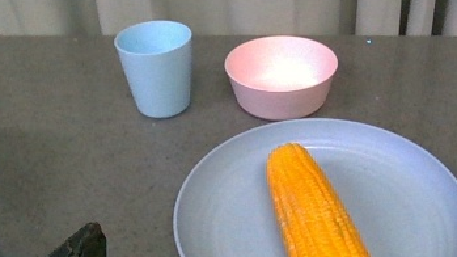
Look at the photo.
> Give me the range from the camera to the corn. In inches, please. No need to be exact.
~14 inches
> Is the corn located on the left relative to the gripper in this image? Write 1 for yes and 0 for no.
0
